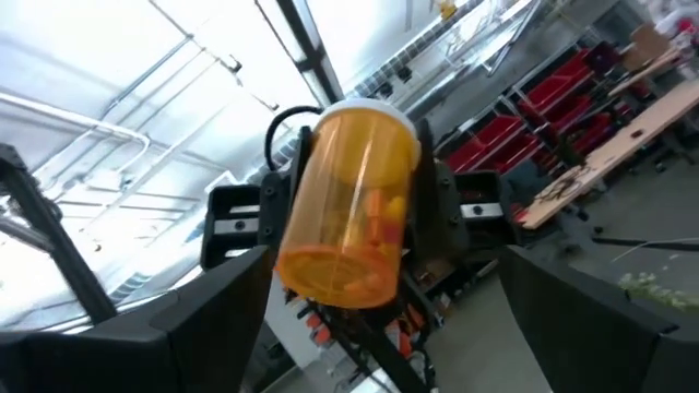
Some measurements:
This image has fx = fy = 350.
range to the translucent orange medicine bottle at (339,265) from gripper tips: 14 mm
